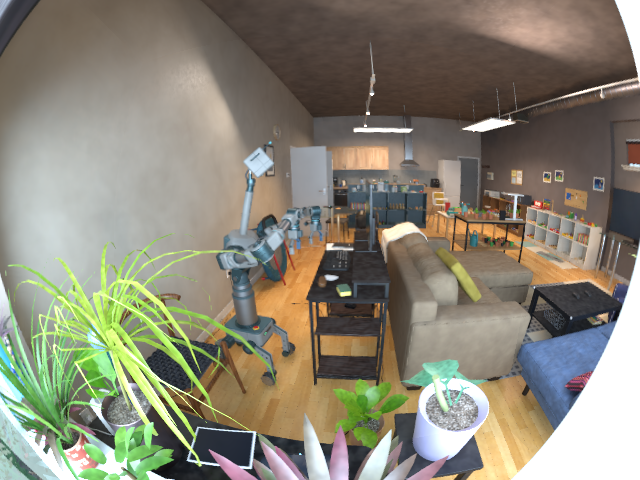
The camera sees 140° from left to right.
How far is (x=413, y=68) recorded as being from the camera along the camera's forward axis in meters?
3.761

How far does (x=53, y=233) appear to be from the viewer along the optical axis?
2.639 feet

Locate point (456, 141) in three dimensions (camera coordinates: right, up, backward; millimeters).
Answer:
(4750, 3427, -7849)

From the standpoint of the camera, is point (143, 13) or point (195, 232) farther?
point (195, 232)

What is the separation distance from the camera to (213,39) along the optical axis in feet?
6.680

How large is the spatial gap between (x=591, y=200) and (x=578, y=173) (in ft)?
2.129

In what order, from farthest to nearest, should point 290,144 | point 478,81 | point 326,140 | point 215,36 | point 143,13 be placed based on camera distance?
point 326,140 > point 290,144 > point 478,81 > point 215,36 > point 143,13

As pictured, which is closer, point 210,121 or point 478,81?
point 210,121

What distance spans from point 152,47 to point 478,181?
31.900ft

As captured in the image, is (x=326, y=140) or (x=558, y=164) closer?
(x=558, y=164)

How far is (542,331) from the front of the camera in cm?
184.8

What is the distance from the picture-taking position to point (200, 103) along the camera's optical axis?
2054mm

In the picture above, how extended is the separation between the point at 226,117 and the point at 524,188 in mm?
7031

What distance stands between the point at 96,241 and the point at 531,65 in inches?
219.49

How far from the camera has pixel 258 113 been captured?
138.41 inches

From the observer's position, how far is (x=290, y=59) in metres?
3.506

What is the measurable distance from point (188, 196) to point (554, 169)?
266.20 inches

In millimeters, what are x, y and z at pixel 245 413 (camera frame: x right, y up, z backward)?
(-488, -1136, -1411)

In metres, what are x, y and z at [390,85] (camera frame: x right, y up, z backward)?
(1.515, 3.321, -4.833)

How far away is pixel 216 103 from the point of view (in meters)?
2.337

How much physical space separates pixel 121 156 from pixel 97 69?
23.16 inches

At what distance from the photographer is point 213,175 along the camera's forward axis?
2430 mm

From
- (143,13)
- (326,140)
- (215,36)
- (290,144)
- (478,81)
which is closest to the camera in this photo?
(143,13)
